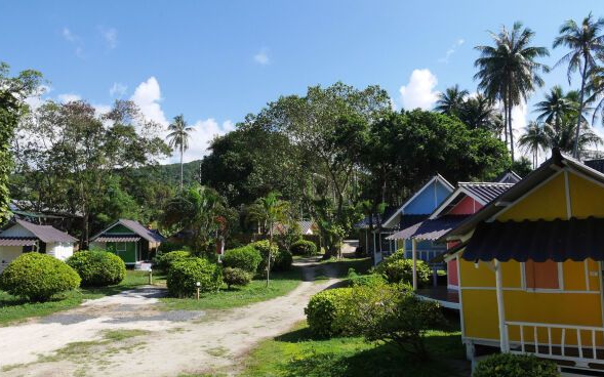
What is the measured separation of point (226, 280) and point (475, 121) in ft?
115

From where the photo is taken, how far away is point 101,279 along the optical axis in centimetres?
2508

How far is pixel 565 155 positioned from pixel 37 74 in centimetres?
3627

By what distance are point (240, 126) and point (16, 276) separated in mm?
25187

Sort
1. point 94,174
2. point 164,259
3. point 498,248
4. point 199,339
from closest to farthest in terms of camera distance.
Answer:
point 498,248
point 199,339
point 164,259
point 94,174

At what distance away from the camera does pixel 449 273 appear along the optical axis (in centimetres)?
1521

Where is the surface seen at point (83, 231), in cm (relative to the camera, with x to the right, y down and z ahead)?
(-2211, 430, 4061)

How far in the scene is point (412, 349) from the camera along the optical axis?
34.1 feet

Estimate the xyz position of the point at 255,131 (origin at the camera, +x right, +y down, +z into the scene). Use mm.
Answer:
(-4464, -5502, 38930)

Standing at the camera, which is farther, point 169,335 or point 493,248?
point 169,335

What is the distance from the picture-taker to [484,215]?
25.4 feet

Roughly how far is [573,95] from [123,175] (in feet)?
174

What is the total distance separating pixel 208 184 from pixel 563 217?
5172 cm

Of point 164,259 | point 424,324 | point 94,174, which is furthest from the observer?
point 94,174

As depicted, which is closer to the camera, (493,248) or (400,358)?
(493,248)

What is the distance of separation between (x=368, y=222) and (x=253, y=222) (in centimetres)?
1403

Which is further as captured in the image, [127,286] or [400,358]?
[127,286]

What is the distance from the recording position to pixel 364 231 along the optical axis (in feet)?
148

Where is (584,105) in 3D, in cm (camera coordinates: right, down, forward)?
(2947, -874, 4242)

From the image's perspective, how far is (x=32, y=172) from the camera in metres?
38.5

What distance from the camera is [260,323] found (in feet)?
52.4

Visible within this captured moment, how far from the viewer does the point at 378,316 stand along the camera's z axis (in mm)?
9024

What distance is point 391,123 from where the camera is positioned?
33568 mm
